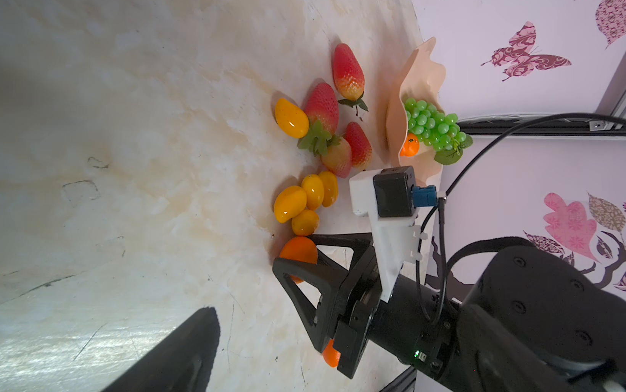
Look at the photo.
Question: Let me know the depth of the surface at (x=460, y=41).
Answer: about 0.579 m

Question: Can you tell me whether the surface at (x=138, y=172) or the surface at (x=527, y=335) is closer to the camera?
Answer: the surface at (x=527, y=335)

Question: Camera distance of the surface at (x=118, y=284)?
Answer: about 0.163 m

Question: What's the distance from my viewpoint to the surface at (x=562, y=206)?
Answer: about 0.681 m

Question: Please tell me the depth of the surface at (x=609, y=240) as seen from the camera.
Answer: about 0.611 m

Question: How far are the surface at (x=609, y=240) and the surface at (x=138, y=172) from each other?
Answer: about 0.995 m

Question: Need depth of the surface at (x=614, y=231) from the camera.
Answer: about 0.610 m

